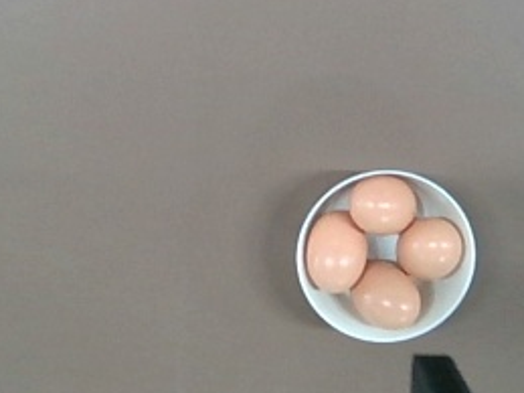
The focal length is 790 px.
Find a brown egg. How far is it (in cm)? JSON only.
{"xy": [429, 246], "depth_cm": 51.9}
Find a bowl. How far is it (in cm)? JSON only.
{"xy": [444, 294], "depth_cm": 53.3}
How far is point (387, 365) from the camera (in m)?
0.58
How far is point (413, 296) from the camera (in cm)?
52.1
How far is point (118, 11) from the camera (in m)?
0.56
